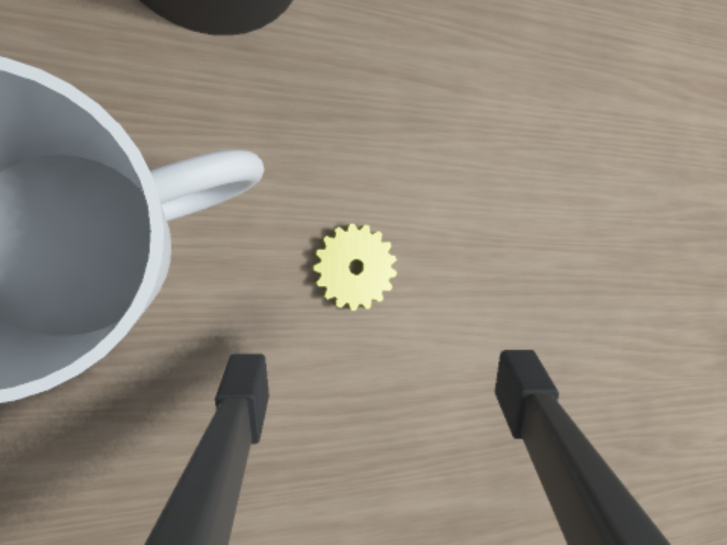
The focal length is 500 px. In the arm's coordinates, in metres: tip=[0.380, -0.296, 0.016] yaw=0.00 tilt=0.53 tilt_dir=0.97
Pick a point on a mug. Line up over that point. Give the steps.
Mug: pixel (12, 227)
Where the gripper would land: (303, 331)
Error right in the picture ≈ -0.120 m
Error up in the picture ≈ 0.048 m
Picture right, in the arm's axes = (cos(yaw), sin(yaw)) = (cos(0.00), sin(0.00)) = (1.000, 0.000)
Picture up, in the arm's axes = (-sin(yaw), cos(yaw)) = (0.000, 1.000)
Move = error right × picture right + error up × picture up = -0.120 × (1.000, 0.000) + 0.048 × (0.000, 1.000) = (-0.120, 0.048) m
Target = tip + move = (0.380, -0.296) + (-0.120, 0.048) = (0.260, -0.248) m
Length of the move = √((-0.120)² + 0.048²) = 0.129 m
Lined up before the move (within 0.02 m)? 0.129 ≥ 0.02, so no
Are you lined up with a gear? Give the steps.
Gear: pixel (340, 261)
Where the gripper would land: (303, 331)
Error right in the picture ≈ 0.016 m
Error up in the picture ≈ 0.034 m
Picture right, in the arm's axes = (cos(yaw), sin(yaw)) = (cos(0.00), sin(0.00)) = (1.000, 0.000)
Picture up, in the arm's axes = (-sin(yaw), cos(yaw)) = (0.000, 1.000)
Move = error right × picture right + error up × picture up = 0.016 × (1.000, 0.000) + 0.034 × (0.000, 1.000) = (0.016, 0.034) m
Target = tip + move = (0.380, -0.296) + (0.016, 0.034) = (0.396, -0.262) m
Length of the move = √(0.016² + 0.034²) = 0.038 m
Lined up (within 0.02 m)? 0.038 ≥ 0.02, so no
